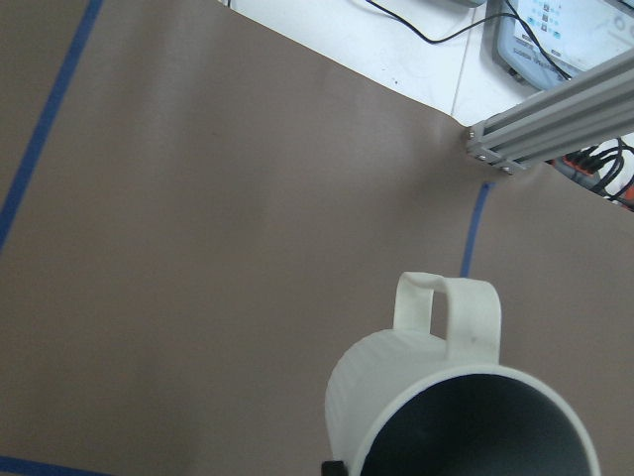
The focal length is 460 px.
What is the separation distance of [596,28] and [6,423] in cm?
87.8

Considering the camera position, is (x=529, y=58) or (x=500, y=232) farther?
(x=529, y=58)

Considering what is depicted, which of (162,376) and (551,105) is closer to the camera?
(162,376)

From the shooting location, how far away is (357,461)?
15.3cm

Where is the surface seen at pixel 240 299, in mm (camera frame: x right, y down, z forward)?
(-65, 50, 390)

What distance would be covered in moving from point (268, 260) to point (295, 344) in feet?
0.25

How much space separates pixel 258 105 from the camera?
16.24 inches

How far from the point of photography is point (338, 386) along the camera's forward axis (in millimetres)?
194

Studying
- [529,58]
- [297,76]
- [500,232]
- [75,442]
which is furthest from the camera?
[529,58]

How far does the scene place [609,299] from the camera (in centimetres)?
54.6

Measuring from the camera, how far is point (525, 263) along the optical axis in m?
0.51

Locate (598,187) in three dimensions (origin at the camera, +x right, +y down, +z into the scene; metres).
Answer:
(0.387, -0.073, 0.633)

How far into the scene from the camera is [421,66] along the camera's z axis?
1.994 feet

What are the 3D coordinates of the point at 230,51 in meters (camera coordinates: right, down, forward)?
(-0.077, -0.168, 0.407)

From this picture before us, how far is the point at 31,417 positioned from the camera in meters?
0.33

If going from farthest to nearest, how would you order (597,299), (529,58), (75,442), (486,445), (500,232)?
(529,58) → (597,299) → (500,232) → (75,442) → (486,445)

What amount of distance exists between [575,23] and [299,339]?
64.0 cm

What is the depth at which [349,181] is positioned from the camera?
438mm

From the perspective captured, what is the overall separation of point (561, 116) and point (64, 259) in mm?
409

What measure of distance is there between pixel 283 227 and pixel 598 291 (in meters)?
0.39

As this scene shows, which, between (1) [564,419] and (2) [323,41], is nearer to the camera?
(1) [564,419]

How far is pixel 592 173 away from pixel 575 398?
0.32 meters

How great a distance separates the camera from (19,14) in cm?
35.1
